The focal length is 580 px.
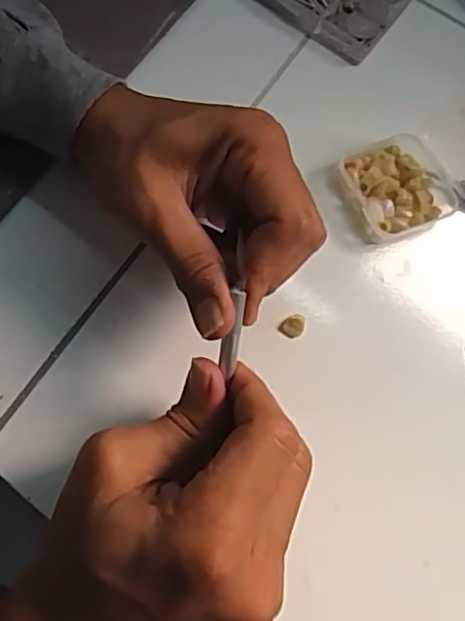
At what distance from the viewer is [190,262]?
0.258 m

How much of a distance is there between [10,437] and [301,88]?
0.275m

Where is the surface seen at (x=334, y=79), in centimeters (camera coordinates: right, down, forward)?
(6.7, -15.3, 38.1)

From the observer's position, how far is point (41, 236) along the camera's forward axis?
0.319 m

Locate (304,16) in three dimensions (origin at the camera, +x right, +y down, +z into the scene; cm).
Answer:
(4.9, -19.9, 37.7)

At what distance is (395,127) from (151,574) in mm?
271

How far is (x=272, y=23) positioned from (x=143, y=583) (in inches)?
12.96

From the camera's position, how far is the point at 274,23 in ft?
1.235

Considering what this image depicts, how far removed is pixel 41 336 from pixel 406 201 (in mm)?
226

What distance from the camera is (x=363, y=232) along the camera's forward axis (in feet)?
1.180

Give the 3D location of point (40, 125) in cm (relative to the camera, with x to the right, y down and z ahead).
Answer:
(-10.0, -9.6, 27.9)

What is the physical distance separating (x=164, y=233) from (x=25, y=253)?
0.349 feet

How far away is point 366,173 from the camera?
35.7cm

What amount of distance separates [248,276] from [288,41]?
206mm

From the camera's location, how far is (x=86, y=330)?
0.317 m

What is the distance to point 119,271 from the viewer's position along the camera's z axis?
32.3 centimetres

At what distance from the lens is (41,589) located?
0.249 meters

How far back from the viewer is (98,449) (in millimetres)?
258
